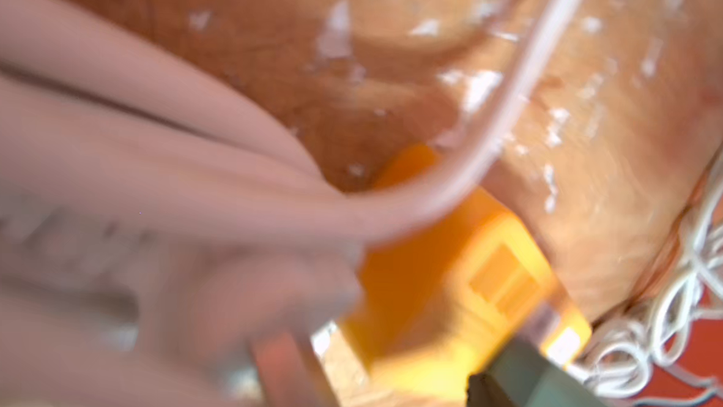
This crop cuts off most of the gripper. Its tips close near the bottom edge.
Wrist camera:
left-right and up-down from the gripper axis to the yellow power strip located at [446, 287]	Right 23 millimetres / up 25 millimetres
the yellow power strip located at [446, 287] depth (from camera)	88 millimetres
